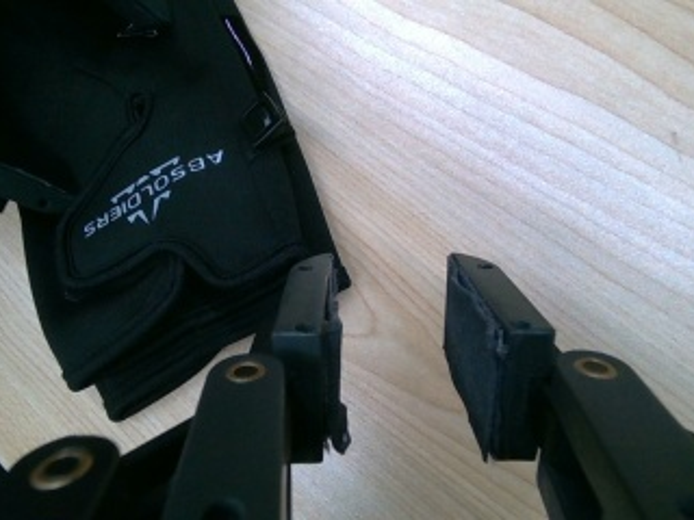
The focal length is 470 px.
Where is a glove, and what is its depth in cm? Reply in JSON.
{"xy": [116, 89], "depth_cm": 16.7}
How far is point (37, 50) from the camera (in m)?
0.18
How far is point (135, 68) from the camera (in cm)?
16.9
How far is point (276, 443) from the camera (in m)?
0.06
